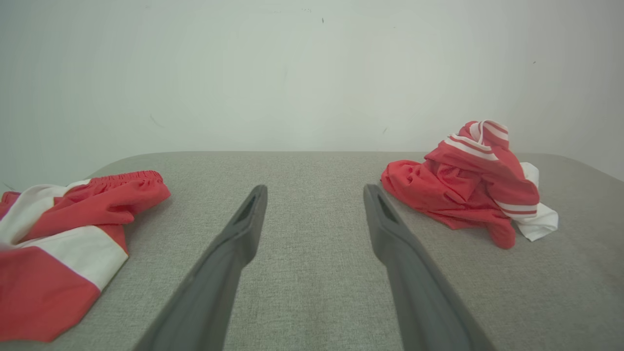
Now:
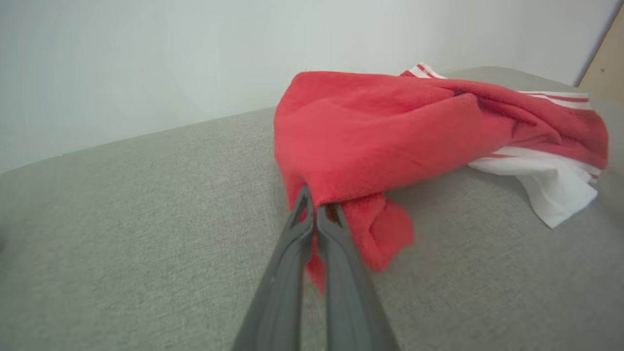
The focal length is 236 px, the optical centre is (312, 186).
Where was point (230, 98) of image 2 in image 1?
[318, 136]
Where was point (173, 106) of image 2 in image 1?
[275, 133]
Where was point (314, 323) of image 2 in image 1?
[383, 302]
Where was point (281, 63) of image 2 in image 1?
[365, 118]
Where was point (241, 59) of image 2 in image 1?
[335, 109]
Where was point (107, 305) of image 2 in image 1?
hidden
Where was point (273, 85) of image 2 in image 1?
[354, 133]
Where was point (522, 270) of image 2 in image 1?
[545, 316]
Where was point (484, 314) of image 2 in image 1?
[507, 334]
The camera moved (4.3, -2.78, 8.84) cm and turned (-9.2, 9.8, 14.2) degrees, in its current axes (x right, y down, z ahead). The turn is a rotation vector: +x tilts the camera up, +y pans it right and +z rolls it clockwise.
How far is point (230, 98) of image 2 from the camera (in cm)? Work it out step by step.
Same point in image 1: (318, 136)
Lens distortion: small
With the camera's turn undone = (318, 136) rotated by (9.2, -9.8, -14.2) degrees = (259, 99)
Shift in x = 259 − 230 = 29 px
Pixels from centre = 259 − 312 = -53 px
Depth = (focal length × move right − pixels from centre × move ahead) / shift = (236 × 4.3 − (-53) × 8.84) / 29 = (1014.8 − (-468.52)) / 29 = 1483.32 / 29 = 51.1 cm
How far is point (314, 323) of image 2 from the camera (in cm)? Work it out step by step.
Same point in image 1: (383, 302)
Lens distortion: small
With the camera's turn undone = (383, 302) rotated by (9.2, -9.8, -14.2) degrees = (357, 241)
Shift in y = 241 − 323 = -82 px
Pixels from centre = 241 − 186 = 55 px
Depth = (focal length × move down − pixels from centre × move ahead) / shift = (236 × (-2.78) − 55 × 8.84) / (-82) = (-656.08 − 486.2) / (-82) = -1142.28 / (-82) = 13.9 cm
